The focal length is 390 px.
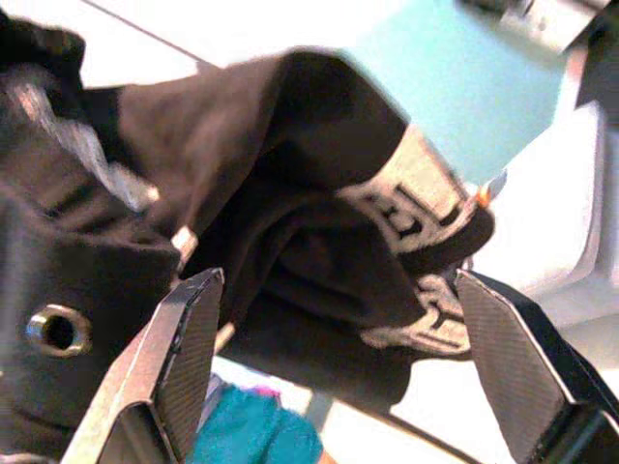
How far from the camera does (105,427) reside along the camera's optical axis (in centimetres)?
6.4

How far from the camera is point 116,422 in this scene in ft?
0.21

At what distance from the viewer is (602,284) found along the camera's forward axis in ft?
2.59

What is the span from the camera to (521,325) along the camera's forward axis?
0.266 feet

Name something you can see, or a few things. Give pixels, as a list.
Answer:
- printed hem [387, 233]

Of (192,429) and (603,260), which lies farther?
(603,260)

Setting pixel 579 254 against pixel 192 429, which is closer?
pixel 192 429

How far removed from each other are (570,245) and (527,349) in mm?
887

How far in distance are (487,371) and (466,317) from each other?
0.057 feet

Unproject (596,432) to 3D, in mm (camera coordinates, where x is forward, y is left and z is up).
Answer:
(67, -49, -36)

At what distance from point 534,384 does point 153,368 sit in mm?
73

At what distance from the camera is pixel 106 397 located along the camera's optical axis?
6.9 centimetres

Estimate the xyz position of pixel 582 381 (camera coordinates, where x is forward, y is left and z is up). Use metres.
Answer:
(0.069, -0.049, -0.028)

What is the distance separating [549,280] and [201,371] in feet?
2.98

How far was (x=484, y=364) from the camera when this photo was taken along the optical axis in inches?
3.95

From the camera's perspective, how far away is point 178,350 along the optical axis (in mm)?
76

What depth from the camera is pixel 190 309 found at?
0.279ft
